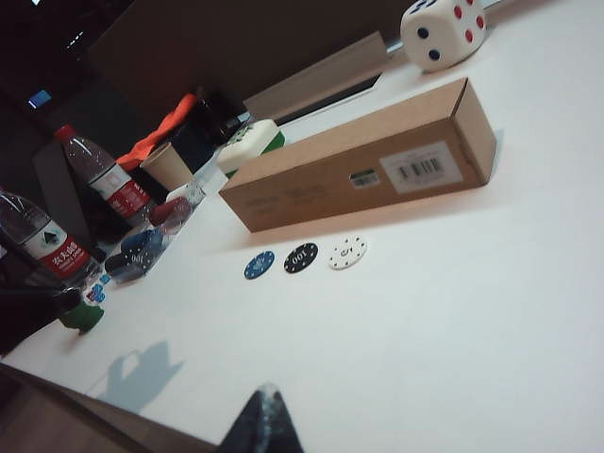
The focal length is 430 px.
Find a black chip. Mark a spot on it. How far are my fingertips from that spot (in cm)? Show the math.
Where the fingertips would meet: pixel (267, 392), depth: about 9.6 cm
Black chip: pixel (302, 258), depth: about 41.4 cm
Ahead = object depth - fingertip depth = 41.4 - 9.6 = 31.8 cm
Right of the fingertips: about 0.4 cm
Down from the fingertips: about -0.5 cm
Distance = sqrt(ahead^2 + right^2 + down^2) = sqrt(31.8^2 + 0.4^2 + (-0.5)^2) = 31.8 cm
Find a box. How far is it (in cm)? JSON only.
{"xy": [358, 160], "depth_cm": 38.0}
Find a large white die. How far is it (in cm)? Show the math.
Location: (443, 31)
Edge pixels: (400, 35), (485, 35)
Apparent size = 485 - 400 = 85 px
True size: about 10.9 cm
Depth = focal length * true size / apparent size = 430 * 10.9 / 85 = 55.1 cm
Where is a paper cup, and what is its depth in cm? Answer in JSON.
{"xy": [170, 164], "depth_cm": 83.1}
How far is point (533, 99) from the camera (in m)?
0.396
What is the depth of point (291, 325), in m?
0.348
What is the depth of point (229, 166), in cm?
67.7
